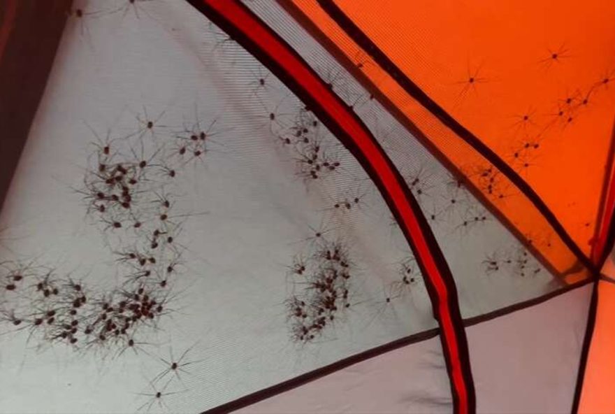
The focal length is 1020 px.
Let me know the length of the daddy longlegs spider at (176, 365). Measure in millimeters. 60 millimetres or so.
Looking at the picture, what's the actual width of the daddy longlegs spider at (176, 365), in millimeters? The daddy longlegs spider at (176, 365): about 42 millimetres.
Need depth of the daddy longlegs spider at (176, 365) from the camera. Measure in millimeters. Around 1025 millimetres.
